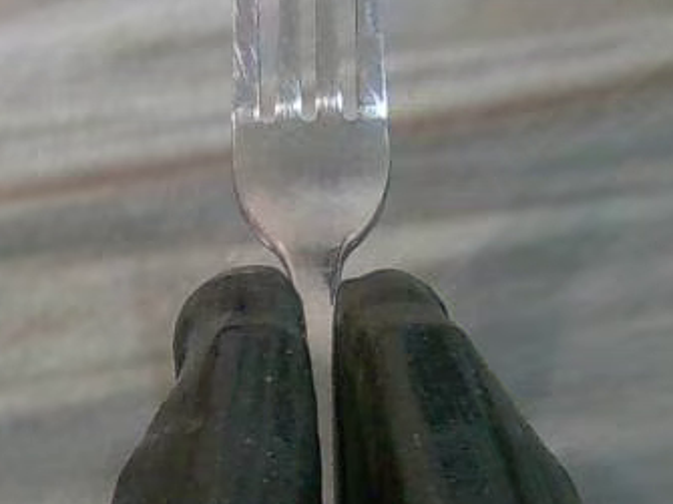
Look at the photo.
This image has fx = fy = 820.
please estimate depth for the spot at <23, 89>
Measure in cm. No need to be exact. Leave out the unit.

25

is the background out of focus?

yes, the streaky surface behind is blurry.

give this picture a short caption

metal fork held between dark gripper fingers

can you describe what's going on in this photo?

two dark gripper fingers are pinching a shiny metal fork by its narrow neck, with the tines pointing up. behind it is a blurry greyish surface with soft, brownish streaks.

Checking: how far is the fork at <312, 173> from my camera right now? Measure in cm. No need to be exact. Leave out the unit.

12

